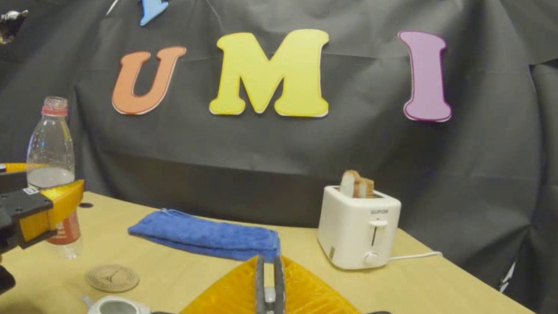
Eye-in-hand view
Depth to the surface at x=406, y=112, please.
Options: 954 millimetres | 333 millimetres | 563 millimetres | 196 millimetres
563 millimetres
Where along the depth axis is the surface at x=330, y=99, counting from the camera?
Options: 627 millimetres | 160 millimetres | 317 millimetres
627 millimetres
The surface at x=405, y=302 is it farther from camera than the surface at x=136, y=240?
Options: Yes | No
No
